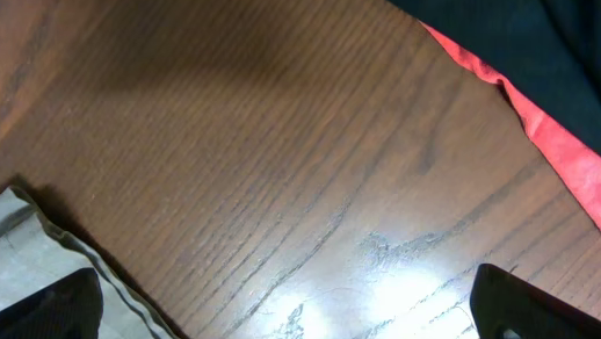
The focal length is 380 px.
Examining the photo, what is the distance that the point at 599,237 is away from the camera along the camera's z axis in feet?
0.709

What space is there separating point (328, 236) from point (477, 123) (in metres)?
0.099

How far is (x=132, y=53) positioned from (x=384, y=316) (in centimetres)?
19.6

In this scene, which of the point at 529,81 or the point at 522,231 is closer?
the point at 529,81

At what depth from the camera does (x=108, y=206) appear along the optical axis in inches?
7.79

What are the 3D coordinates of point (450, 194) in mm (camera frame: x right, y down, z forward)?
(81, 13, 208)

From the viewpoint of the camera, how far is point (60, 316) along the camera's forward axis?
0.079 m

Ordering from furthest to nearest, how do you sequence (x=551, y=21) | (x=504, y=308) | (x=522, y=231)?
(x=522, y=231), (x=551, y=21), (x=504, y=308)

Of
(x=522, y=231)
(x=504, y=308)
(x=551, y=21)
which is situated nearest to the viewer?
(x=504, y=308)

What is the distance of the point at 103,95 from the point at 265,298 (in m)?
0.139

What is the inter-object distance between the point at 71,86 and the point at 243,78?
3.53 inches

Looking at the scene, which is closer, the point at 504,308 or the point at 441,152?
the point at 504,308

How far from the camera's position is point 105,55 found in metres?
0.187

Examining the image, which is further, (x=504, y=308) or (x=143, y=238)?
(x=143, y=238)

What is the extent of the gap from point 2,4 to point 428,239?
255 mm

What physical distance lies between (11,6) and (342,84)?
175mm

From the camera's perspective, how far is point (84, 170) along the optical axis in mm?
195

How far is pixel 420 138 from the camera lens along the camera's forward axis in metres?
0.203

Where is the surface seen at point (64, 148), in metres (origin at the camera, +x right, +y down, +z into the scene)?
(-0.125, -0.011, 0.192)

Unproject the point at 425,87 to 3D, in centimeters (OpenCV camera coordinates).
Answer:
(6.5, -4.3, 19.9)

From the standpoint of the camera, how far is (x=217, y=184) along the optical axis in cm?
20.0

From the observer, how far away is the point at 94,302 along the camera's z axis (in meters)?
0.092

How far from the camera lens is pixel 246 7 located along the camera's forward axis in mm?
188
